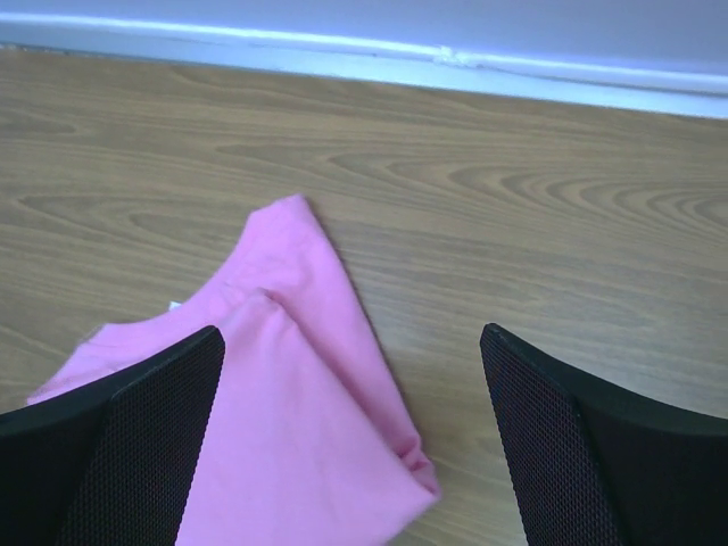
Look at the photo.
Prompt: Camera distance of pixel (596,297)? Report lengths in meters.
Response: ~0.279 meters.

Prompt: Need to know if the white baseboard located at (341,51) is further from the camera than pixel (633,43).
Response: Yes.

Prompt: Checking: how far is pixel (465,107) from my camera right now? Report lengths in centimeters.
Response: ~32.0 centimeters.

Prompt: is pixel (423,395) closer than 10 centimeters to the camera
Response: No.

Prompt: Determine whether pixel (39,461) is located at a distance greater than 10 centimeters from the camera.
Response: No.

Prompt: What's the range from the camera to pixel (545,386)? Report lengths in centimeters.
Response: ~9.5 centimeters.

